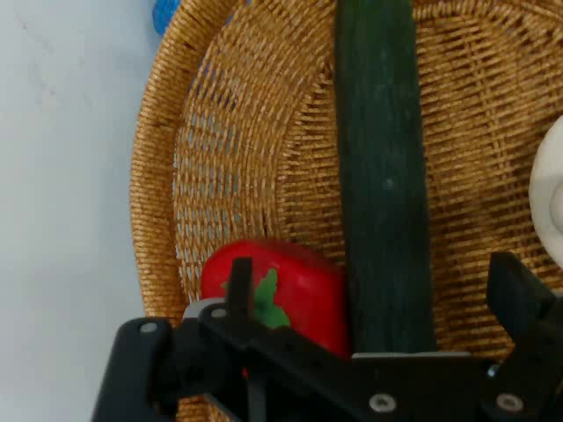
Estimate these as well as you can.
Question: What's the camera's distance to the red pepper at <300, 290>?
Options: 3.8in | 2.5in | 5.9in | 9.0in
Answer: 9.0in

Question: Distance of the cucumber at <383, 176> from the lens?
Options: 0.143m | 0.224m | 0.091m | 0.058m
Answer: 0.224m

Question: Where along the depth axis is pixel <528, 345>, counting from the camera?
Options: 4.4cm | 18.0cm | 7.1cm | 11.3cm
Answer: 11.3cm

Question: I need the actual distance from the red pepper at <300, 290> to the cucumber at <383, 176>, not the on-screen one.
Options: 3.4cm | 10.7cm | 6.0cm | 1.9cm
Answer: 6.0cm

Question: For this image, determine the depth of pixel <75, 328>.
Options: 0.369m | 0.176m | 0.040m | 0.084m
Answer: 0.369m

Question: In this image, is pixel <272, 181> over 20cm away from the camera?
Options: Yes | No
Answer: Yes

